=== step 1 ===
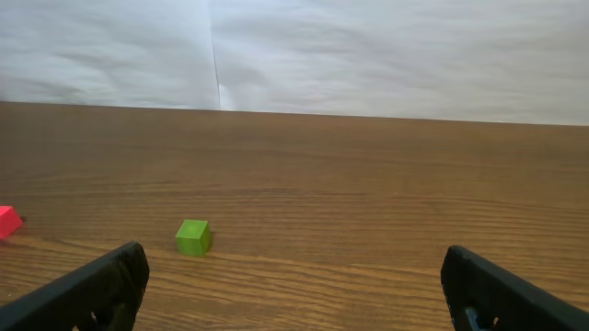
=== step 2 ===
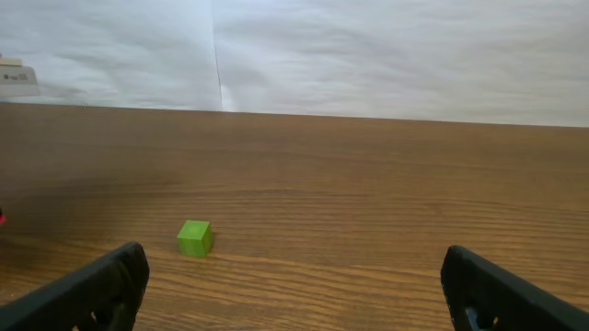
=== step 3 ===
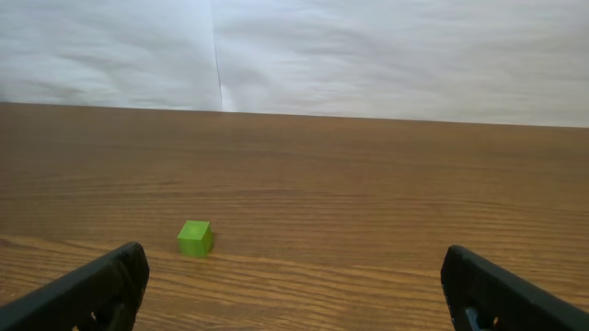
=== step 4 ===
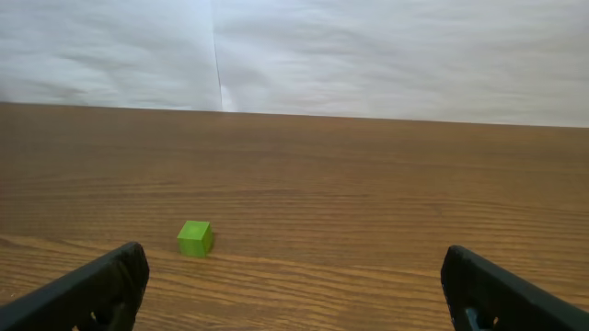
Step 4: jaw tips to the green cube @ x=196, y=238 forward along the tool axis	0.140 metres
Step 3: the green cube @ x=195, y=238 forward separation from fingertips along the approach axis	0.140 metres
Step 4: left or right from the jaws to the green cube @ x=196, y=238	left
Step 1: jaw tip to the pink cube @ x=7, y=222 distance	0.405 metres
